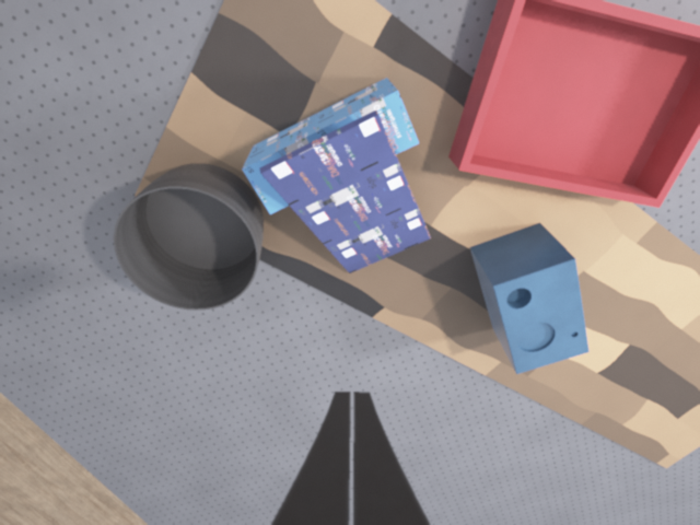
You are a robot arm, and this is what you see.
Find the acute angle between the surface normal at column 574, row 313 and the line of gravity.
Approx. 0 deg
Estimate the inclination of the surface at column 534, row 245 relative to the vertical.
Approx. 0 deg
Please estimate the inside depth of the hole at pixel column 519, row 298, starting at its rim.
Approx. 1.0 cm
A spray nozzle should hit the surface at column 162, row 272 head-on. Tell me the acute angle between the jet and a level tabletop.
Approx. 3 deg
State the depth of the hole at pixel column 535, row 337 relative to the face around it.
Approx. 0.3 cm
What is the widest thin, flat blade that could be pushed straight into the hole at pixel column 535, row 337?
Approx. 3.1 cm
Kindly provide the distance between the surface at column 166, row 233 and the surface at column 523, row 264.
Approx. 28.4 cm
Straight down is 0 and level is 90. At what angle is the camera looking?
Approx. 30 deg
